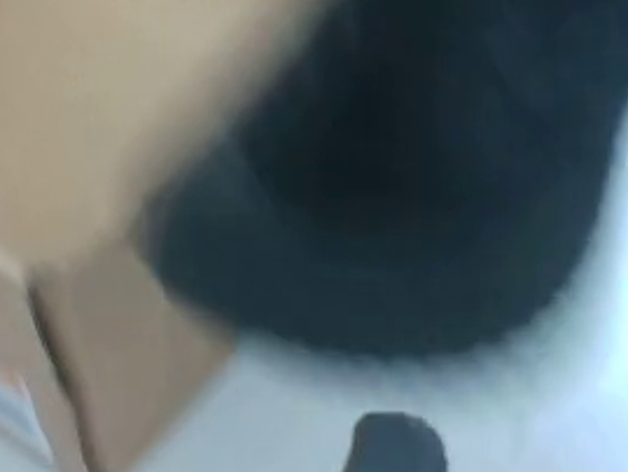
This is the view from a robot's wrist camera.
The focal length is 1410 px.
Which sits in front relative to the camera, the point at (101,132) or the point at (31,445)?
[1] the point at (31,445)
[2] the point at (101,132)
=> 1
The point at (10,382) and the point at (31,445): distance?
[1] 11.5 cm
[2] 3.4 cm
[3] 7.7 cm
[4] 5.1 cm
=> 4
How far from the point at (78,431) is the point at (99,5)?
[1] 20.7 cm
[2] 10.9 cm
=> 1
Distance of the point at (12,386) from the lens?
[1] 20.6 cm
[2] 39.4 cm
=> 2
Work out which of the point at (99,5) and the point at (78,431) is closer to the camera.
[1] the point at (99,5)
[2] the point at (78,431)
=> 2
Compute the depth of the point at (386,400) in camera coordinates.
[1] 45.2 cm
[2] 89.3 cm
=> 1
